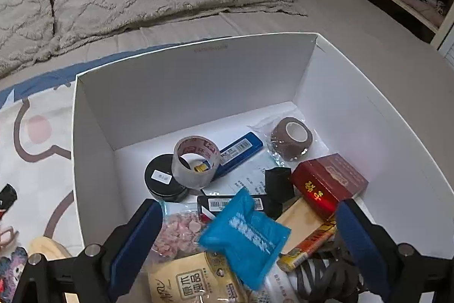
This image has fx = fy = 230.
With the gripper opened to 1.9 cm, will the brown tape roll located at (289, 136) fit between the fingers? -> no
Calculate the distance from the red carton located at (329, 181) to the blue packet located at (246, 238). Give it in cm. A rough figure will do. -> 9 cm
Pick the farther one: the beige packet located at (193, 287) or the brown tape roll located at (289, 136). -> the brown tape roll
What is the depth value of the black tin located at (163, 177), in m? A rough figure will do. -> 0.22 m
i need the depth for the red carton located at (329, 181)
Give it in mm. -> 202 mm
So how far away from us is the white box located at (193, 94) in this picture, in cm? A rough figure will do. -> 24 cm
